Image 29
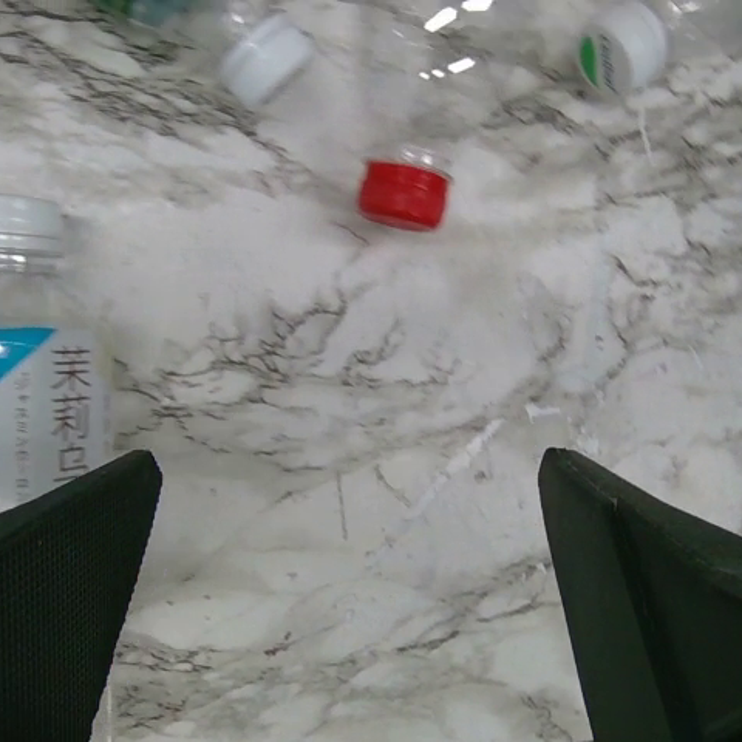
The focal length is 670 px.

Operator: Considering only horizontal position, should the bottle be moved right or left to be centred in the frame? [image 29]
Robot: Right
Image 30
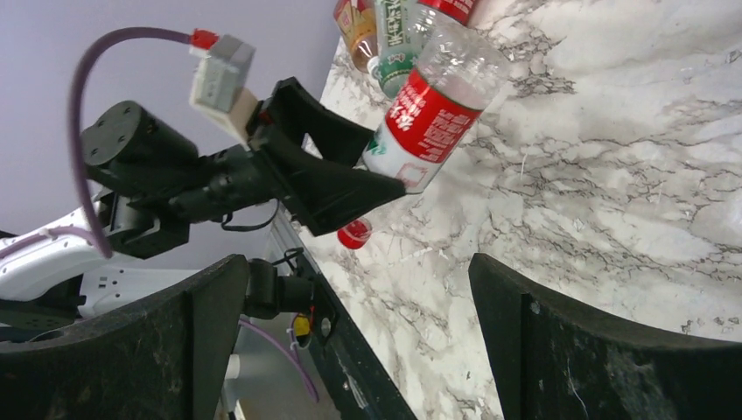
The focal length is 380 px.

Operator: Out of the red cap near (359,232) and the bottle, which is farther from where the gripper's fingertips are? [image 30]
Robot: The red cap
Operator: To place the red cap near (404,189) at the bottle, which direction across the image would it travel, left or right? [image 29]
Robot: Left
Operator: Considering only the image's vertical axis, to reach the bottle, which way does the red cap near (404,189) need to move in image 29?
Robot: Down
